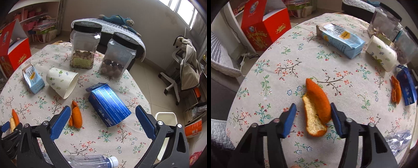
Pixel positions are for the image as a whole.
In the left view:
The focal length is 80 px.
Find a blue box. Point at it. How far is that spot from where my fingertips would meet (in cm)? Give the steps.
Where the fingertips would meet: pixel (104, 106), depth ≈ 12.9 cm
Blue box: pixel (108, 103), depth ≈ 19.2 cm
Ahead = object depth − fingertip depth = 19.2 − 12.9 = 6.3 cm
Right of the fingertips ≈ 1.2 cm
Down from the fingertips ≈ 1.0 cm
Straight-line distance = √(ahead² + right² + down²) = √(6.3² + 1.2² + 1.0²) = 6.5 cm
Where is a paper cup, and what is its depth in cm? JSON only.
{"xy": [62, 81], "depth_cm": 18.2}
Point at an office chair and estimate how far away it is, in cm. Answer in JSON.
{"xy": [171, 81], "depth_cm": 88.6}
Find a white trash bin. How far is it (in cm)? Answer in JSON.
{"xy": [165, 120], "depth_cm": 31.5}
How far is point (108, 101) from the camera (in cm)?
19.6
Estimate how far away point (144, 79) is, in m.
0.841
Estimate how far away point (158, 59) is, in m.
1.026
